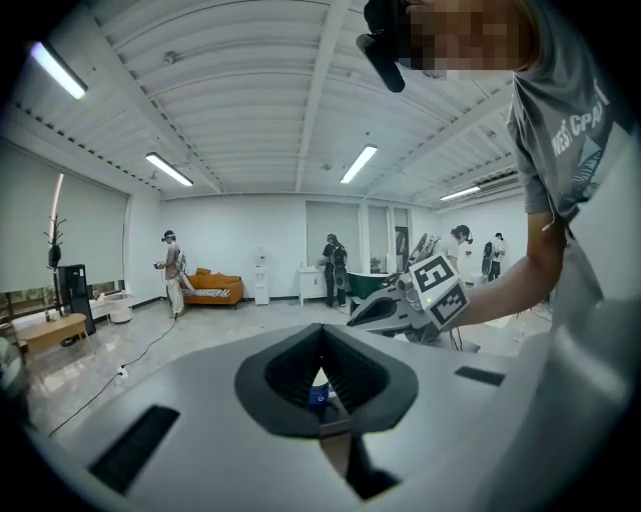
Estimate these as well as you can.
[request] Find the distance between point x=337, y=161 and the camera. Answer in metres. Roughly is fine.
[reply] 2.6
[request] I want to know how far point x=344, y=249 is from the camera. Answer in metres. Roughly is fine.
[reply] 3.2
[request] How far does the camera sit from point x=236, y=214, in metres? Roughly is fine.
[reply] 3.5
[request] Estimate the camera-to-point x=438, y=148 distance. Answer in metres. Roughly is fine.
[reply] 1.8
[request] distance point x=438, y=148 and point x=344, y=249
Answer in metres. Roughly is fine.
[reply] 2.6
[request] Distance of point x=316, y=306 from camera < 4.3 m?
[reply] yes
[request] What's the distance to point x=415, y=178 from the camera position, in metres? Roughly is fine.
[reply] 3.0
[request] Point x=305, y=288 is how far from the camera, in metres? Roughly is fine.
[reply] 3.4
